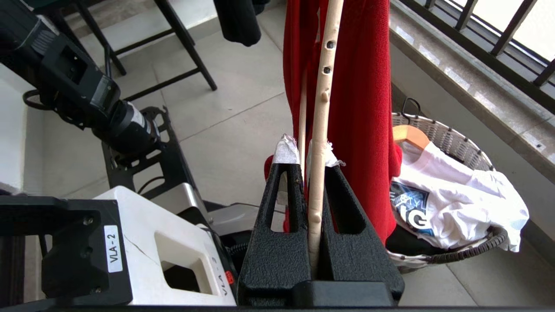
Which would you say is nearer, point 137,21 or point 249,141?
point 249,141

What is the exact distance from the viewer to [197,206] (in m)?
0.49

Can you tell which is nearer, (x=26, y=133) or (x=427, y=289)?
(x=427, y=289)

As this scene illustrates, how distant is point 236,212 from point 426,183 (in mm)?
451

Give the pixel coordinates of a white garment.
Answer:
(455, 195)

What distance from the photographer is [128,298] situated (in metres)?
0.21

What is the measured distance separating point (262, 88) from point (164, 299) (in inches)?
44.02

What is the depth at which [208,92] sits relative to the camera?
132.1cm

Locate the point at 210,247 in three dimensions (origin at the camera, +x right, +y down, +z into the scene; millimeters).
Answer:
(-110, 146, 446)

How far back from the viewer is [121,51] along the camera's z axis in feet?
4.57

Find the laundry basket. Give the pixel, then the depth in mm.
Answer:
(451,139), 655 mm

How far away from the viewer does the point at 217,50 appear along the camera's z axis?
1.47 m

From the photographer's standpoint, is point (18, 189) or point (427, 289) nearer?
point (427, 289)

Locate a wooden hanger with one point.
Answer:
[408,134]

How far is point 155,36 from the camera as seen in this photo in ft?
4.75

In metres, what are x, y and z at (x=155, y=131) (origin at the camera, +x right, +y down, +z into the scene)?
(-0.255, -0.051, 0.579)

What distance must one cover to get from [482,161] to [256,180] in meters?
0.69

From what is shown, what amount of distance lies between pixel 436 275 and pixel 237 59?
1218 millimetres

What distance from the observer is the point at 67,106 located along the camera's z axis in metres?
0.44

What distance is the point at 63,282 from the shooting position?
206 millimetres
